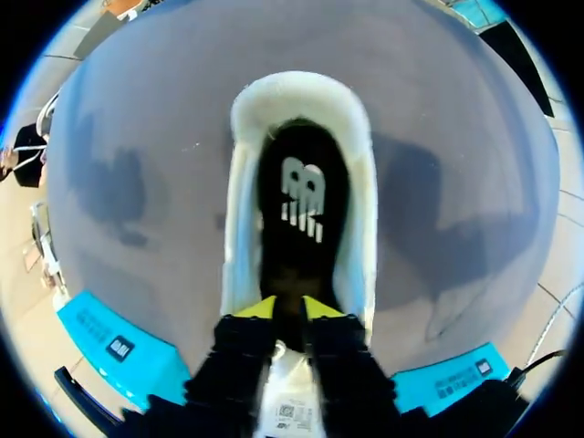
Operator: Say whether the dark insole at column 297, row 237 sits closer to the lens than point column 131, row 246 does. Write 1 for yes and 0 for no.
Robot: 1
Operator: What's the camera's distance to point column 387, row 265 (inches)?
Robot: Around 7.1 in.
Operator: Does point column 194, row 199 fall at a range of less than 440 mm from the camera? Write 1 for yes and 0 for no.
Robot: 1
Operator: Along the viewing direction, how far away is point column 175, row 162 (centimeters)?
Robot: Around 17.0 cm.
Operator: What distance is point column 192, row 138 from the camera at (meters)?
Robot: Around 0.163 m.
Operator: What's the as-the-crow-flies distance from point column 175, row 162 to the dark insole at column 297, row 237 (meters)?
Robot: Around 0.150 m.
